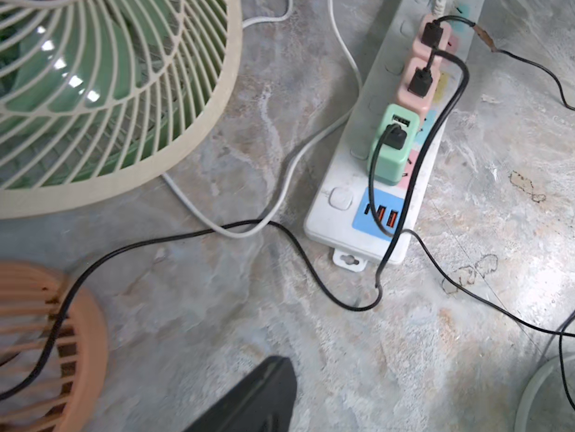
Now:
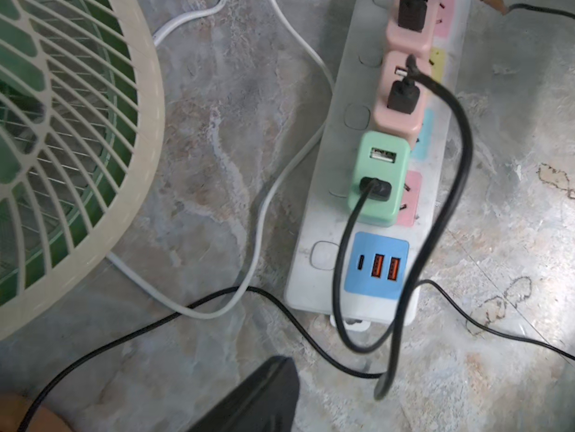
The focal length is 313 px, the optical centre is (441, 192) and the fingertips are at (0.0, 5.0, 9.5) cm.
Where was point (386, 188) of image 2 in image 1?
[403, 136]
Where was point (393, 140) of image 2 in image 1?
[409, 112]
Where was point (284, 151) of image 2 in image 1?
[315, 126]
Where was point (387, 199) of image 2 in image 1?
[401, 147]
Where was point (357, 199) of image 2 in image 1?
[378, 146]
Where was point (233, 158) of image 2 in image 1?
[275, 123]
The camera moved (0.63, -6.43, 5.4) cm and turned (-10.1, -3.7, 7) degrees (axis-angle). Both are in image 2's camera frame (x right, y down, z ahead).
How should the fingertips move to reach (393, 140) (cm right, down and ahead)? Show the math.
Match in image 1: (409, 112)
Lens distortion: small
With the camera's turn undone = (409, 112) rotated by (10.1, 3.7, -7) degrees = (414, 54)
Disparity in y = 54 - 140 = -86 px
Pixels from centre = 54 - 192 = -138 px
Depth = (focal length * move down - pixels from centre * move ahead) / disparity = (313 * (-6.43) - (-138) * 5.4) / (-86) = (-2012.59 - (-745.2)) / (-86) = -1267.39 / (-86) = 14.7 cm
Right of the camera ~ -2.2 cm
Down from the camera ~ -2.3 cm
Offset = (right, down, depth) - fingertips = (-2.2, -2.3, 14.7) - (0.0, 5.0, 9.5) = (-2.2, -7.3, 5.2) cm
Between the fingers? no
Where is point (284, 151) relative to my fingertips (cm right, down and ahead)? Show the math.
Match in image 1: (315, 126)
Lens distortion: small
With the camera's turn undone = (315, 126) rotated by (10.1, 3.7, -7) degrees = (322, 84)
Disparity in y = 84 - 151 = -67 px
Pixels from centre = 84 - 192 = -108 px
Depth = (focal length * move down - pixels from centre * move ahead) / disparity = (313 * (-6.43) - (-108) * 5.4) / (-67) = (-2012.59 - (-583.2)) / (-67) = -1429.39 / (-67) = 21.3 cm
Right of the camera ~ -10.6 cm
Down from the camera ~ -2.6 cm
Offset = (right, down, depth) - fingertips = (-10.6, -2.6, 21.3) - (0.0, 5.0, 9.5) = (-10.6, -7.6, 11.8) cm
Between the fingers? no
